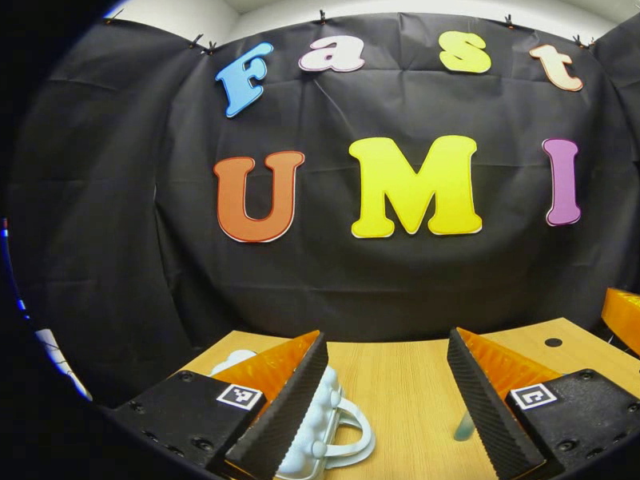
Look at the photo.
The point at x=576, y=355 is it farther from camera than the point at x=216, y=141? No.
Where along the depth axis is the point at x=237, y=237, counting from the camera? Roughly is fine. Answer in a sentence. In camera coordinates, the point at x=237, y=237 has a depth of 754 mm.
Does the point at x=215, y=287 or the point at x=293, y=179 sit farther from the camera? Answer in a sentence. Of the point at x=215, y=287 and the point at x=293, y=179, the camera is farther from the point at x=215, y=287.
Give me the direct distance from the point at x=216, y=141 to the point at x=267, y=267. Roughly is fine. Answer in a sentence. The point at x=216, y=141 and the point at x=267, y=267 are 502 mm apart.
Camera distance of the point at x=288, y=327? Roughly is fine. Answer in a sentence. The point at x=288, y=327 sits 738 mm from the camera.
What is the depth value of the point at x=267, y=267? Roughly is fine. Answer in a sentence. From the lens, the point at x=267, y=267 is about 733 mm away.
